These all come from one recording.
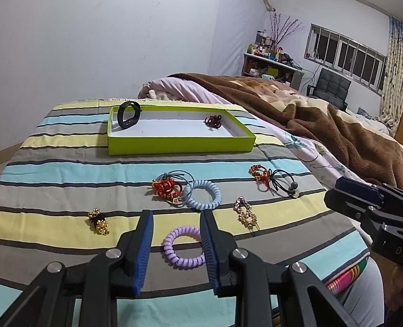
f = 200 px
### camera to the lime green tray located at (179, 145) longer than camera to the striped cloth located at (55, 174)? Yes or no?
yes

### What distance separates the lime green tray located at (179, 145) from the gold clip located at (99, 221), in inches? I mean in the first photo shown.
The distance from the lime green tray located at (179, 145) to the gold clip located at (99, 221) is 7.4 inches.

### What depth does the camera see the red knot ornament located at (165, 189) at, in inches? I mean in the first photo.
From the lens, the red knot ornament located at (165, 189) is about 10.1 inches away.

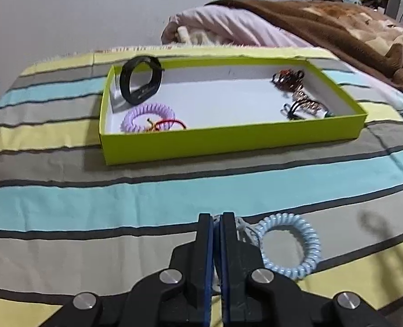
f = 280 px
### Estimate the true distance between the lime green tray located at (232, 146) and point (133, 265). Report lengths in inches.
From the lime green tray located at (232, 146) to point (133, 265) it is 5.4 inches.

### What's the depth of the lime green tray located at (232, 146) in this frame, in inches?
Relative to the camera, the lime green tray located at (232, 146) sits at a depth of 10.0 inches.

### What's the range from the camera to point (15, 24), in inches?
The distance from the camera to point (15, 24) is 34.3 inches.

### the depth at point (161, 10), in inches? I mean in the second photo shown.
Along the camera's viewing axis, point (161, 10) is 51.2 inches out.

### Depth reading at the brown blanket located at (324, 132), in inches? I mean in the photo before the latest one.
The camera's distance to the brown blanket located at (324, 132) comes out to 26.5 inches.

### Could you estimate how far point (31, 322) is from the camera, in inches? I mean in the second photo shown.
The camera sees point (31, 322) at a depth of 5.3 inches.

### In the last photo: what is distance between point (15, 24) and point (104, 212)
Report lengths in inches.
The 3D distance between point (15, 24) and point (104, 212) comes to 45.7 inches.

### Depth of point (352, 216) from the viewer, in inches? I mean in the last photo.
The camera's distance to point (352, 216) comes out to 8.3 inches.

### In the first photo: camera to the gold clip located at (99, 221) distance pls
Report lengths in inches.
Along the camera's viewing axis, the gold clip located at (99, 221) is 7.5 inches out.

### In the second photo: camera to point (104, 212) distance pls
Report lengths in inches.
The distance from the camera to point (104, 212) is 8.1 inches.

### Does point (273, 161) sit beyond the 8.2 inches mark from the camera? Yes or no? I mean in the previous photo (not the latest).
yes

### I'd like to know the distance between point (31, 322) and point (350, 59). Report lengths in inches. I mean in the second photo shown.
A string stretched from point (31, 322) to point (350, 59) would measure 30.4 inches.

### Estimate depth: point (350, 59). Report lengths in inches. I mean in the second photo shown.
Seen from the camera, point (350, 59) lies at a depth of 23.7 inches.

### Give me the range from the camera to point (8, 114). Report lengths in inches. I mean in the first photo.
Judging by eye, point (8, 114) is 30.3 inches from the camera.

